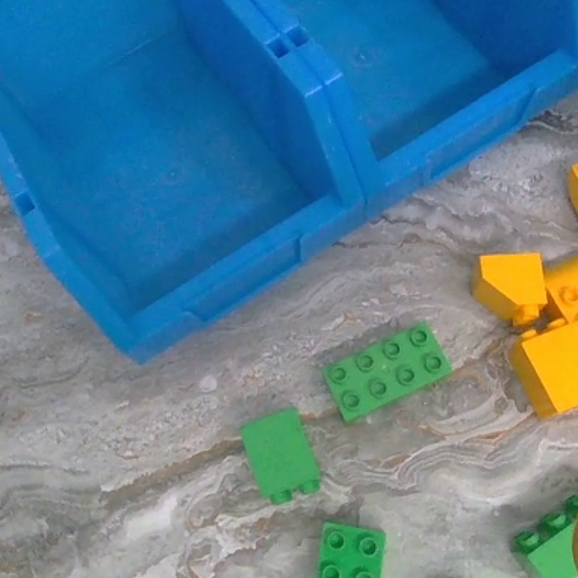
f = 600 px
1. Report the distance the blue tray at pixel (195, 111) lies ahead of the fingertips along the gripper's heading. (in inches) Roughly is fine.
14 inches
2. From the wrist camera view, how far is the dark green plastic lego brick at pixel (404, 363) from the fingertips (inches)? Roughly is fine.
9 inches
3. How far sideways must you move the gripper to be aligned with the blue tray (inches)? Roughly is fine.
Left 2 inches
4. tell me up or down in the wrist image to point at the blue tray
Up
